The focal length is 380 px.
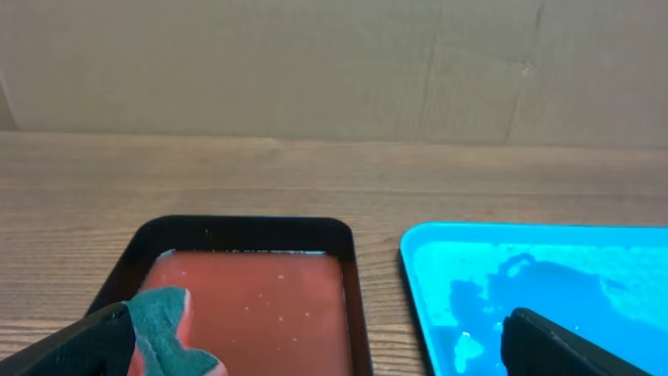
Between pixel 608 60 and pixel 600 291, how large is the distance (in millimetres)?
409

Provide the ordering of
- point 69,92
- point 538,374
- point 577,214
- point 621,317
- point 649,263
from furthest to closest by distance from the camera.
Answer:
point 69,92 → point 577,214 → point 649,263 → point 621,317 → point 538,374

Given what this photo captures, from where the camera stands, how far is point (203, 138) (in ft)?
1.98

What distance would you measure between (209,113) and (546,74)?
52.9 centimetres

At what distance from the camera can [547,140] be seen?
0.64 metres

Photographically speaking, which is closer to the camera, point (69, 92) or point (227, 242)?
point (227, 242)

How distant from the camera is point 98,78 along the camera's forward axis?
580 mm

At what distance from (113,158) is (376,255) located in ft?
1.32

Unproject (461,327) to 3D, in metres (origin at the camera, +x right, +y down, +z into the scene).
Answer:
(0.100, 0.109, 0.300)

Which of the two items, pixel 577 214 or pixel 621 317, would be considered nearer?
pixel 621 317

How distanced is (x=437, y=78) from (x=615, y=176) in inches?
11.31

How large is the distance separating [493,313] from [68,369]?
0.31m

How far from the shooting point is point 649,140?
64.5 centimetres

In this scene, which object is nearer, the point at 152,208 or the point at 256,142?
the point at 152,208

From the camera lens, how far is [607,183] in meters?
0.53

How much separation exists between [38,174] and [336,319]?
1.456ft

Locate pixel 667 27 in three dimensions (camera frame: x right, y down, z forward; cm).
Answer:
(47.6, -22.9, 56.1)

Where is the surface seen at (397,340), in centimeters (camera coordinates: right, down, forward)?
(4.8, 11.5, 29.0)

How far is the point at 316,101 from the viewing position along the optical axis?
0.60 m

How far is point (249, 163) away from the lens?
1.746 ft

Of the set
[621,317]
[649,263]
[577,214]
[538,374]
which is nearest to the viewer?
[538,374]

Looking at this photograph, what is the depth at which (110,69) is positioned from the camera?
57.5 centimetres

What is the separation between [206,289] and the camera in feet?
1.04
